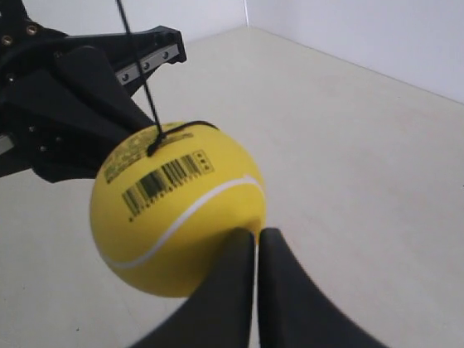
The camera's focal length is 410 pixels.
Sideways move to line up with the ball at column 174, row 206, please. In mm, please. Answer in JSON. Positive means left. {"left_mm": 21}
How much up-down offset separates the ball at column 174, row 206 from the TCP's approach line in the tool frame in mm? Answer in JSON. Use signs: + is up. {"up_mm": 22}
